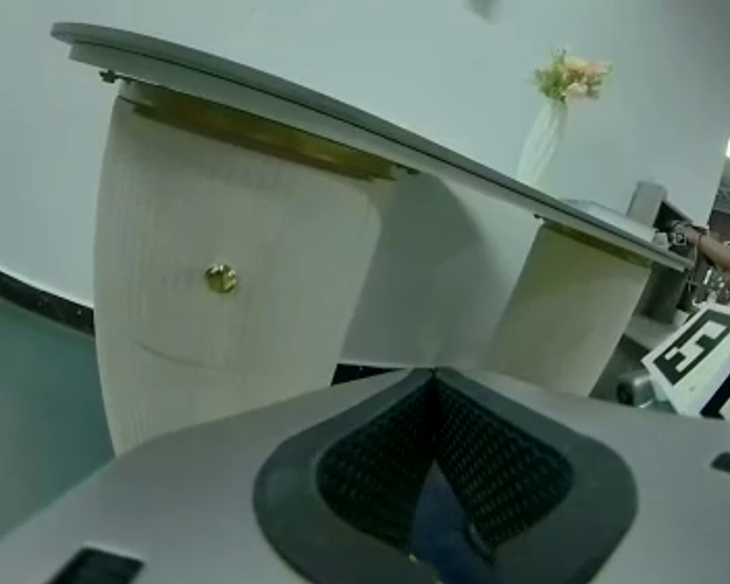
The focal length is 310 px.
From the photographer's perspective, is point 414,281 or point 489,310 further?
point 489,310

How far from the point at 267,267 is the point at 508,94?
2.821ft

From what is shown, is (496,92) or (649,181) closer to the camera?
(496,92)

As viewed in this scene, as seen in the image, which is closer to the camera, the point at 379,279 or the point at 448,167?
the point at 448,167

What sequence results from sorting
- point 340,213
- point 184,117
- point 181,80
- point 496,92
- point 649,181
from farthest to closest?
1. point 649,181
2. point 496,92
3. point 340,213
4. point 184,117
5. point 181,80

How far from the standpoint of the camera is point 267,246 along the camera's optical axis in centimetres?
28.7

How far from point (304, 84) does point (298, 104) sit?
0.62 meters

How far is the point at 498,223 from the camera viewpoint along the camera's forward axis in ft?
3.01

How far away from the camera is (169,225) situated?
257mm

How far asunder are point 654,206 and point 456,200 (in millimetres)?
902

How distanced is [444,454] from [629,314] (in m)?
0.72

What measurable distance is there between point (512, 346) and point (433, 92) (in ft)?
2.24

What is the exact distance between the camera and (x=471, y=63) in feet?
2.21

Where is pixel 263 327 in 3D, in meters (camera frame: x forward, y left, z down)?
(0.334, 0.105, 0.038)

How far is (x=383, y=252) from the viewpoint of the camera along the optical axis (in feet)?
2.92

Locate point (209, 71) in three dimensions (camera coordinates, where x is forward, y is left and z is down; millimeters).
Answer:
(153, 99, -123)

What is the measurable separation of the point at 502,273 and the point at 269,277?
35.37 inches

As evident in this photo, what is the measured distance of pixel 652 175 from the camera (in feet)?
3.20

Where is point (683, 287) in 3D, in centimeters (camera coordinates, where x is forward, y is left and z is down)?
(121.9, -172.8, 7.8)

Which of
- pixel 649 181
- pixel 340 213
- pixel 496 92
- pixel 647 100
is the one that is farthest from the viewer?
pixel 649 181

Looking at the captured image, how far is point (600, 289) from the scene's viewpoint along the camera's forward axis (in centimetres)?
52.5

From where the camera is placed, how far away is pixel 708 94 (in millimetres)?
833

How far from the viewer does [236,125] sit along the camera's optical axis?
22.6 centimetres
